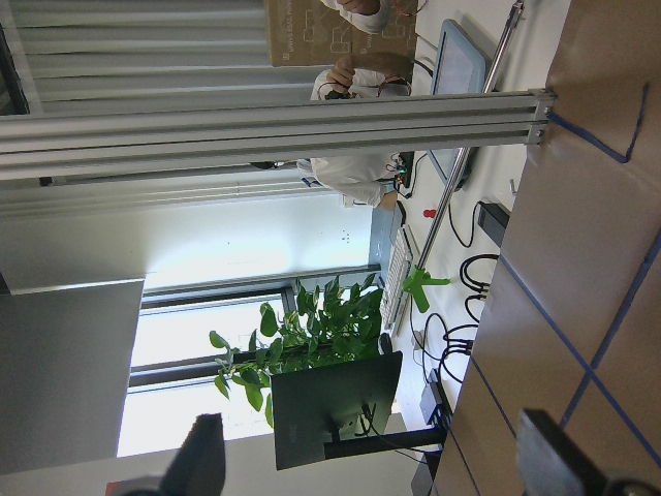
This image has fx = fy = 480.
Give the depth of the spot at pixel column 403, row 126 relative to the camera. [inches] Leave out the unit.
22
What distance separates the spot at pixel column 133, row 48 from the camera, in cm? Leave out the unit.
310
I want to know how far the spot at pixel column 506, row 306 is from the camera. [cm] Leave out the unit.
77
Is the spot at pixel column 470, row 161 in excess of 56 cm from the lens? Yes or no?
Yes
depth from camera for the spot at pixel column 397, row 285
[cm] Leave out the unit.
147
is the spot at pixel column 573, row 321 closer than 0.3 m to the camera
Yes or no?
No
